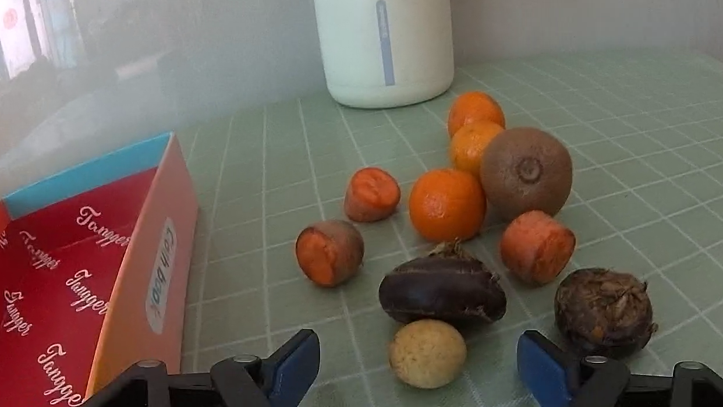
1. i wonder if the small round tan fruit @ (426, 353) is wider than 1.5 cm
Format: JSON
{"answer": true}
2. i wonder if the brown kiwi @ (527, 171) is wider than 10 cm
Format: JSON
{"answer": false}
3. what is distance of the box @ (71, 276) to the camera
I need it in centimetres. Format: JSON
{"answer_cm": 22.3}
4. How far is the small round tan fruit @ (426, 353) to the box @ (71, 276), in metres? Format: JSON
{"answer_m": 0.249}
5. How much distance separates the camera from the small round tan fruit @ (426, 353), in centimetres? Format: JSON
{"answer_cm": 14.4}
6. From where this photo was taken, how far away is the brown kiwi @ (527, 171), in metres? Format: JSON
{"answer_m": 0.192}
